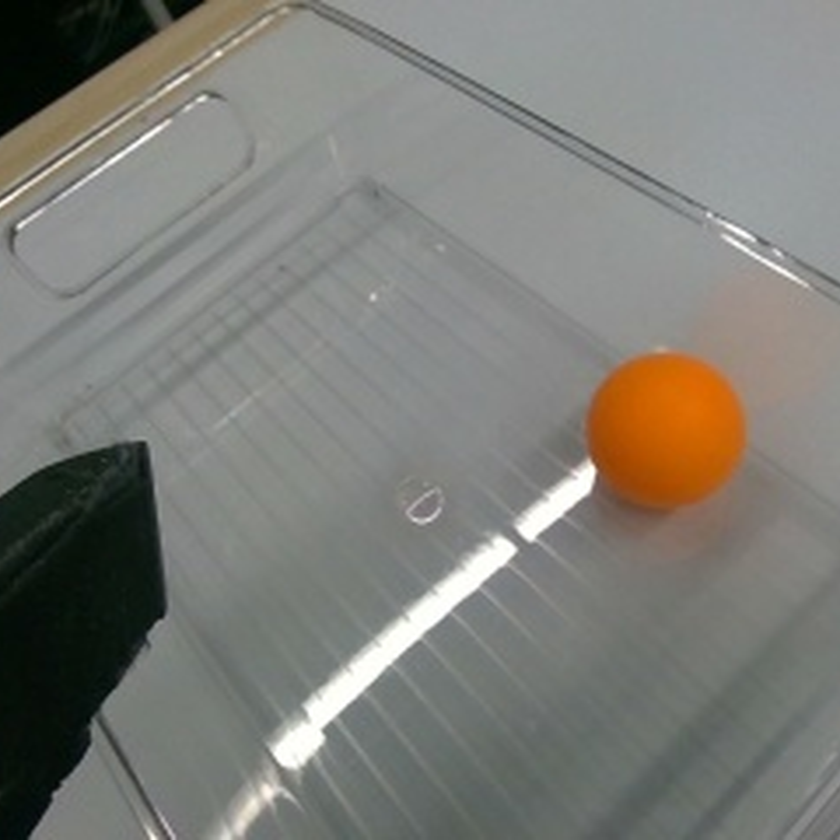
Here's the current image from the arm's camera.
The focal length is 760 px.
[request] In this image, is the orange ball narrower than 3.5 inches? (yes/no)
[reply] Yes
